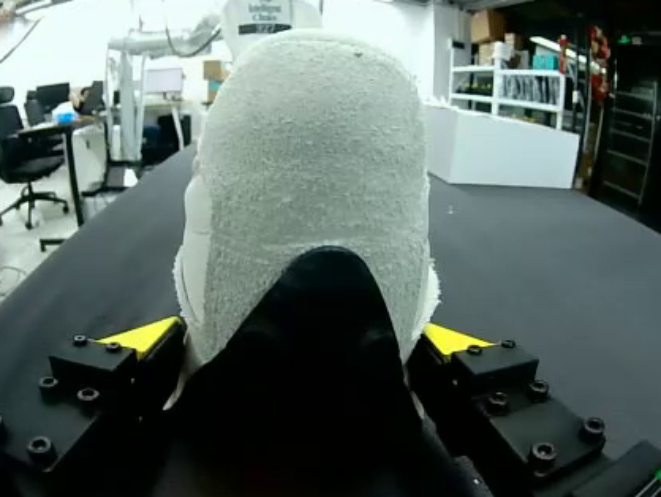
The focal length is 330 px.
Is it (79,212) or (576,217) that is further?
(79,212)

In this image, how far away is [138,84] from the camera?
5.285ft

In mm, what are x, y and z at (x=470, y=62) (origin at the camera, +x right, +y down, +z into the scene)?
(2267, -2786, 4310)

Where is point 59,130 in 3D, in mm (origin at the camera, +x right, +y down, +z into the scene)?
(-1413, -578, 1246)

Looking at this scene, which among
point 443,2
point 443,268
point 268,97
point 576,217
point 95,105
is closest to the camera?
point 268,97

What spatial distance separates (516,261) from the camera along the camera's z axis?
0.233m

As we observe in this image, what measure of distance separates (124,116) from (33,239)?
3.524 feet

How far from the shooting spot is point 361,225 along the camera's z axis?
3.06 inches

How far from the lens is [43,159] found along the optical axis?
194.4 centimetres

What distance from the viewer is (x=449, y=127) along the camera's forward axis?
0.420 metres

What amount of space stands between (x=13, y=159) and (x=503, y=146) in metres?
2.929

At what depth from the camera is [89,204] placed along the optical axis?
152.9 cm

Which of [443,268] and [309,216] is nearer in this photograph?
[309,216]

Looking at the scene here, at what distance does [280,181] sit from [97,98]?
231.4 centimetres

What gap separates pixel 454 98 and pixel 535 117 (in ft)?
5.453

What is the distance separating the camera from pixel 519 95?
3.081 m

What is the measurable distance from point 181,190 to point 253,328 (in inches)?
12.32

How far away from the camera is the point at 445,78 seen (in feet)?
14.648

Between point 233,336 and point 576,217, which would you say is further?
point 576,217

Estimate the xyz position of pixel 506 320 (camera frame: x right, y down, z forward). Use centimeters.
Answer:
(10.0, 4.3, 16.8)

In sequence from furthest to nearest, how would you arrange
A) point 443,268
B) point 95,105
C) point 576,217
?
point 95,105, point 576,217, point 443,268

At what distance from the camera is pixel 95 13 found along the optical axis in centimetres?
307.5

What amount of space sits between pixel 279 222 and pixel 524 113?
4.190 meters
